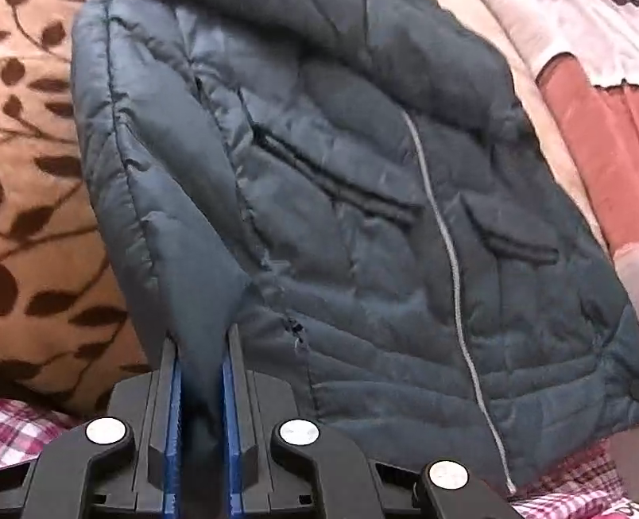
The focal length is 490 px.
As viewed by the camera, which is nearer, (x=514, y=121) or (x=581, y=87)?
(x=514, y=121)

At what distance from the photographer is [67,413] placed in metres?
0.23

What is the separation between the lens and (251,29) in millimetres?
317

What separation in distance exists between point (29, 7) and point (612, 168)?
2.574ft

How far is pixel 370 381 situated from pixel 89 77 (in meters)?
0.21

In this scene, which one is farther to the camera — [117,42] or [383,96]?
[383,96]

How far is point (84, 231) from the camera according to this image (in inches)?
8.86

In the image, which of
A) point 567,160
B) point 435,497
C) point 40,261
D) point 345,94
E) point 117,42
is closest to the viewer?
point 435,497

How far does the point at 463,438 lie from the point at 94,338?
20.5 cm

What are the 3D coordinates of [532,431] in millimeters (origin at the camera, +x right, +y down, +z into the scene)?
(155, 119, 302)

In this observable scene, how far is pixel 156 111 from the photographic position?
0.746 feet

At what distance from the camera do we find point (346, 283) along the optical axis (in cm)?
25.9

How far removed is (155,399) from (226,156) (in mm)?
172

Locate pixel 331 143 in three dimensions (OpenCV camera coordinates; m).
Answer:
(0.009, -0.073, 0.304)

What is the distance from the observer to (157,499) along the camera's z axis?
2.68 inches

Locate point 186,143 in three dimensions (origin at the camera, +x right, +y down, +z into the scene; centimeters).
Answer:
(-6.5, -5.8, 22.8)

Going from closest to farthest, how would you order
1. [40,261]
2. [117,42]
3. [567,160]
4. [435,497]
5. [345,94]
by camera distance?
[435,497] → [40,261] → [117,42] → [345,94] → [567,160]

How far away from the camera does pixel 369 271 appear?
0.899 ft

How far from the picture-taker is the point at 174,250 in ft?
0.50

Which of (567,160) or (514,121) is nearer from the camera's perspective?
(514,121)

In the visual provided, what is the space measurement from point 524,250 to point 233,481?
36.3 cm

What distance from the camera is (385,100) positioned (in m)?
0.37

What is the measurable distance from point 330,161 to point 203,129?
82 mm
